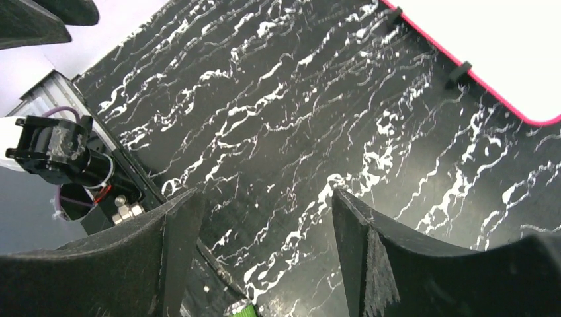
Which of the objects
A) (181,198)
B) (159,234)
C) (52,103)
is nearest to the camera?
(159,234)

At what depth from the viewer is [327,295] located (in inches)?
14.61

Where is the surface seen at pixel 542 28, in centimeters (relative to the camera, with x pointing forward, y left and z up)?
(35.2, -32.3, 16.4)

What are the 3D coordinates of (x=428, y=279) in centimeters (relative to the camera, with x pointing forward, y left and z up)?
(5.5, -2.9, -2.3)

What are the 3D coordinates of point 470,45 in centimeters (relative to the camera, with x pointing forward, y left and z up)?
(41.0, -27.4, 16.7)

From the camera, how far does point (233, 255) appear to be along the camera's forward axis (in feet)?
1.362

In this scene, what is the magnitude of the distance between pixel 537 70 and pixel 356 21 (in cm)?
28.8

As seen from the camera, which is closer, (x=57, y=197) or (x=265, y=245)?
(x=265, y=245)

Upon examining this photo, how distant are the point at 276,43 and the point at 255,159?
0.781 ft

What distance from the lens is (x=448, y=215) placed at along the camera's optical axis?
37.8cm

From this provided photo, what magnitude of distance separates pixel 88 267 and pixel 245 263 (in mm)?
368

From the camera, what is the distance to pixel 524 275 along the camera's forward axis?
0.038m

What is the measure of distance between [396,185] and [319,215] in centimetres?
11.6

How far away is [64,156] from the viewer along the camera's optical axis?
39.2 cm

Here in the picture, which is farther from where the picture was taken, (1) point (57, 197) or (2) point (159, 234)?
(1) point (57, 197)

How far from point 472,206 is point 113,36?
77.9cm

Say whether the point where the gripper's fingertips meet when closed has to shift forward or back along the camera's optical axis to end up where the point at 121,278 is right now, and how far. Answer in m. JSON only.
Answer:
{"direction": "back", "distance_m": 0.076}

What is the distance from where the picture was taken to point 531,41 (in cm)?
36.0

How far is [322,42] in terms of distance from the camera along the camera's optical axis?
1.721ft

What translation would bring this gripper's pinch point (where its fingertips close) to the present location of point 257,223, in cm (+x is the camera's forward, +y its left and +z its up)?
(27.6, 2.8, -7.4)

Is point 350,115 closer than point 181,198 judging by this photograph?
No

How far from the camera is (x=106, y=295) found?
0.067 meters

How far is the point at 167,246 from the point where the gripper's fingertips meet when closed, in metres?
0.059

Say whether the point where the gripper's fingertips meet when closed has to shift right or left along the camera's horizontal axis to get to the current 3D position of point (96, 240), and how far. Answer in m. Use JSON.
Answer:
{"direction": "left", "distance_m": 0.045}

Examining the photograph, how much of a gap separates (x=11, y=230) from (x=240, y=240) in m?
0.434

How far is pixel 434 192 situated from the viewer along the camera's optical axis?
1.285 ft

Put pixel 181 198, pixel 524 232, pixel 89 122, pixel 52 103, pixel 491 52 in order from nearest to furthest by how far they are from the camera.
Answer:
1. pixel 181 198
2. pixel 524 232
3. pixel 491 52
4. pixel 89 122
5. pixel 52 103
